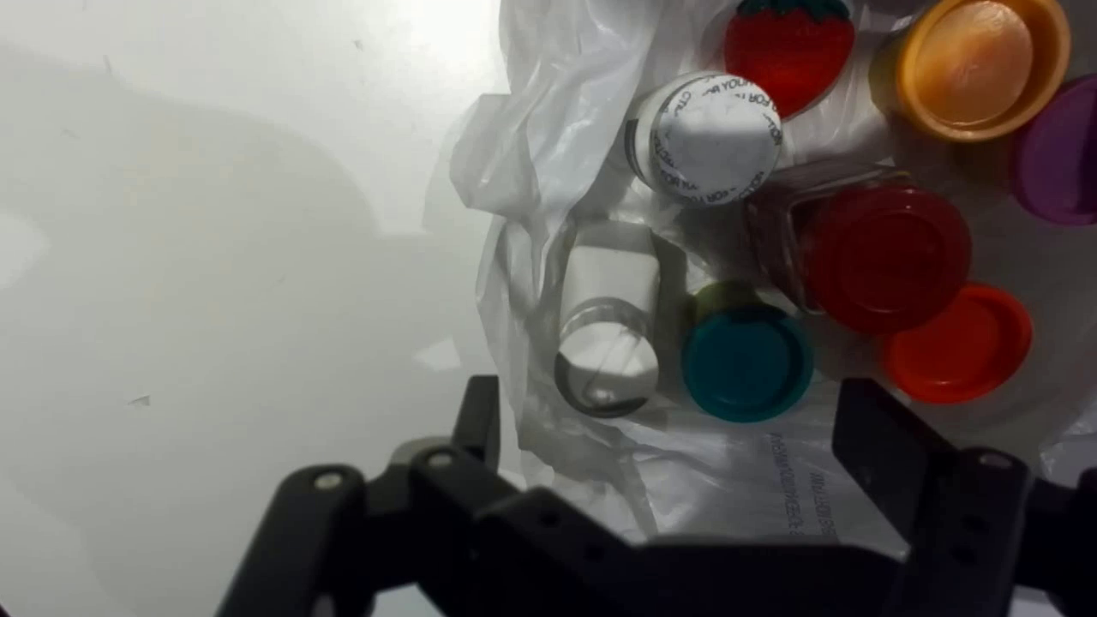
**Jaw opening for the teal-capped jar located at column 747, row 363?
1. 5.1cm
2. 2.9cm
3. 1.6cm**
1. 5.1cm

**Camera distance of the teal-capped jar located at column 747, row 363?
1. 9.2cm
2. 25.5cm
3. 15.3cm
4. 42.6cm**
2. 25.5cm

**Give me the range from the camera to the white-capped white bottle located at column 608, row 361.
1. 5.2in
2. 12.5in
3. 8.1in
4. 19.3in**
3. 8.1in

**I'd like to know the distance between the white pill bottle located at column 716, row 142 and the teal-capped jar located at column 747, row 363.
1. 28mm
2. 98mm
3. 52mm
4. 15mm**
2. 98mm

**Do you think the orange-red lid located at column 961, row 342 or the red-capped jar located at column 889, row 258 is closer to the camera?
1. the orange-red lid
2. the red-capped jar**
2. the red-capped jar

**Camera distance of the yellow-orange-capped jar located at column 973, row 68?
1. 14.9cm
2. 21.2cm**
2. 21.2cm

